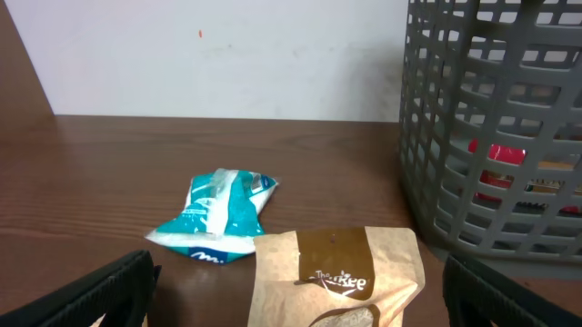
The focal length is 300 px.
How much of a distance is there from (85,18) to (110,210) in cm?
41.1

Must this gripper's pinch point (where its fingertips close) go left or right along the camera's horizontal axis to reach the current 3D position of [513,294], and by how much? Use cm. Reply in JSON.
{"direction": "right", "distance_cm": 5.0}

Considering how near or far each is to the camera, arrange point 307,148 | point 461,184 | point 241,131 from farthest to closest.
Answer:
point 241,131
point 307,148
point 461,184

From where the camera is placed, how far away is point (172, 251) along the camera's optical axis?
1.042 feet

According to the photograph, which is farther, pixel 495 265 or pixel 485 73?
pixel 495 265

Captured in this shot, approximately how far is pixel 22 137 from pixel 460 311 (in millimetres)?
743

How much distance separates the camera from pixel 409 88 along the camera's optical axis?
35.1 centimetres

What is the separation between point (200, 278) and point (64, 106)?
60.4 cm

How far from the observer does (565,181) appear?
20.8 centimetres

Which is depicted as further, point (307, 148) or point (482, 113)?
point (307, 148)

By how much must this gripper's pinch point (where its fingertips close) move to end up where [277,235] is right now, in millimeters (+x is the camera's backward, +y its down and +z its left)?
(-190, 36, 13)

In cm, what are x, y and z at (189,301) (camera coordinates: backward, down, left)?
(-26.7, 12.5, 9.4)

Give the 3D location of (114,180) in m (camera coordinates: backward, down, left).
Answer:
(-0.434, 0.024, 0.264)

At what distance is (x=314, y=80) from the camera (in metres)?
0.581

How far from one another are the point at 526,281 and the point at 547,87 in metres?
0.203

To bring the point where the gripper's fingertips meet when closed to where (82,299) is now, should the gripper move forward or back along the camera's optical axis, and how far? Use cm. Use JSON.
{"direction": "back", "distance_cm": 2.8}

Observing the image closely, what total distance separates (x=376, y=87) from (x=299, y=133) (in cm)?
17.6

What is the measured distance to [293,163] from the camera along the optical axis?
0.477 metres

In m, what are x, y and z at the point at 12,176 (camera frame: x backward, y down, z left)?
(-0.442, 0.019, 0.424)

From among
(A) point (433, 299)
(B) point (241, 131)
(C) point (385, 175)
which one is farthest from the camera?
(B) point (241, 131)

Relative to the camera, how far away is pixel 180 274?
292 millimetres

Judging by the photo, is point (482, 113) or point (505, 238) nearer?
point (482, 113)

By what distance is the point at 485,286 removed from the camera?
7.2 cm

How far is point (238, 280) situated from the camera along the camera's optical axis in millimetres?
287

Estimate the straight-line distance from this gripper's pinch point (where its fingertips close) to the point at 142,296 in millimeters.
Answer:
47

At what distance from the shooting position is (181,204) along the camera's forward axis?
387 millimetres

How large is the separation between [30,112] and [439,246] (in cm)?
78.6
